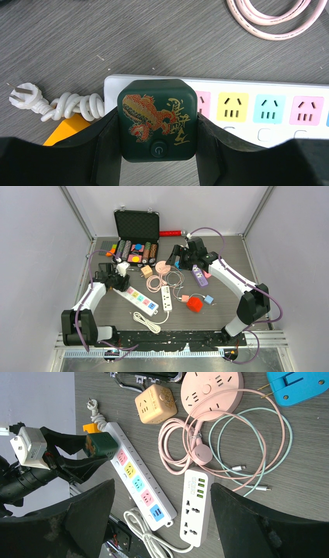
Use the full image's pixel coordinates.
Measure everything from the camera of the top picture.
1. Determine whether the white power strip near column 268, row 110 is positioned to the right of the gripper in the frame. True or false?
True
2. Along the gripper's forward direction, how far do the fingertips have left to the white power strip near column 268, row 110 (m)? Round it.
0.02 meters
